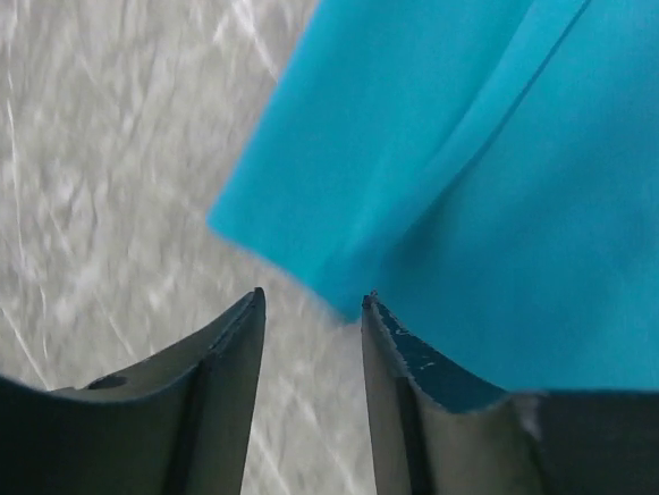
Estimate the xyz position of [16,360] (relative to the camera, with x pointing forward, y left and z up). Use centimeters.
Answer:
(28.2, 20.1, -7.3)

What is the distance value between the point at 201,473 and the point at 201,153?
0.17 meters

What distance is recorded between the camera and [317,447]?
0.729 feet

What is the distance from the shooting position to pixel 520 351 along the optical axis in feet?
0.60

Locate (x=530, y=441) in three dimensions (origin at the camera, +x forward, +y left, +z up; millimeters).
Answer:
(32, -15, -14)

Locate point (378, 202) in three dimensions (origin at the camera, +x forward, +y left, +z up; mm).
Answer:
(188, -21, 19)

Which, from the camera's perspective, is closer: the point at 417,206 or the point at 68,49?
the point at 417,206

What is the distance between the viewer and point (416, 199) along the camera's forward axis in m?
0.18

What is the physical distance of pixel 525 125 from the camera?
166 millimetres

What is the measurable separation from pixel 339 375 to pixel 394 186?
9.3 cm

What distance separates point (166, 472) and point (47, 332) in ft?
0.84

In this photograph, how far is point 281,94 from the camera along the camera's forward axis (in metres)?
0.19

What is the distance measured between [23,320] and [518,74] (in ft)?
0.99

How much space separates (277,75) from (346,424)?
0.17 meters

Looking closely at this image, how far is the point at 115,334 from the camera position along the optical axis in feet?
0.82

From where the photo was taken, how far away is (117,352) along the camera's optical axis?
253 millimetres

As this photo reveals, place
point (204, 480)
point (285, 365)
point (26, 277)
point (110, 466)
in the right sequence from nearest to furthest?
point (110, 466) → point (204, 480) → point (285, 365) → point (26, 277)

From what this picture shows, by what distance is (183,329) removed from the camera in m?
0.23

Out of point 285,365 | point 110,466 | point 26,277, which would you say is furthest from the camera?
point 26,277

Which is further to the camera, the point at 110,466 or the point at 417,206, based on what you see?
the point at 417,206

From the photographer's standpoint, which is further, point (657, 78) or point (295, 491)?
point (295, 491)

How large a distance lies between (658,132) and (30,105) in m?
0.29

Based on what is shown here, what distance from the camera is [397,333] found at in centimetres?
10.6
